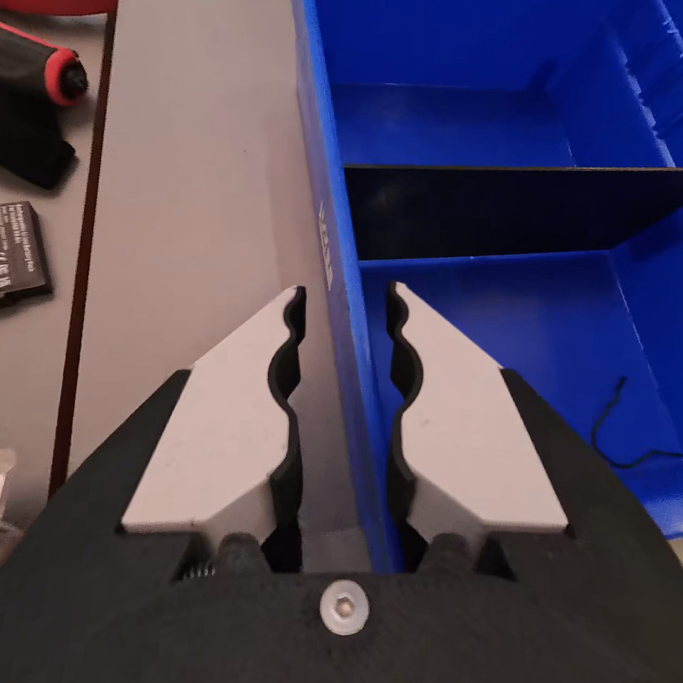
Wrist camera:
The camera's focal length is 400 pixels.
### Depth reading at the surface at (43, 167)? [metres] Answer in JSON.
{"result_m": 0.211}

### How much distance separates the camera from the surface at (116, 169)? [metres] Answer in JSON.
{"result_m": 0.214}

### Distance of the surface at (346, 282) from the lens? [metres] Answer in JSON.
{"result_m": 0.114}

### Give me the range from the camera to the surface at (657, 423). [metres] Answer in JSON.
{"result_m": 0.219}

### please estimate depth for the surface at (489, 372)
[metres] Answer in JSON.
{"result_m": 0.092}

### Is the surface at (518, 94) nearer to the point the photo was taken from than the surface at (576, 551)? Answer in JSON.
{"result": false}

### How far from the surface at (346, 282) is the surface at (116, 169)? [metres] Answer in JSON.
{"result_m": 0.175}

